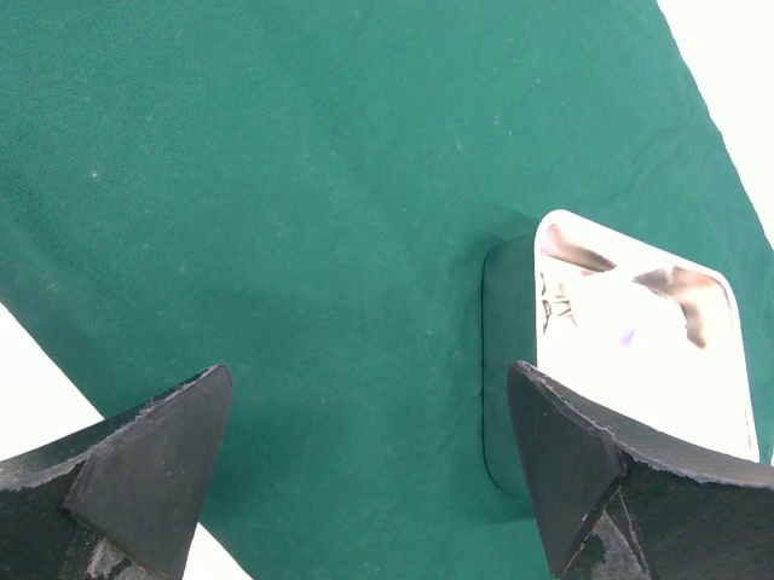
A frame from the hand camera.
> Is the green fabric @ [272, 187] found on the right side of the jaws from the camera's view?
Nope
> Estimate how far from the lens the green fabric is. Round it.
21 centimeters
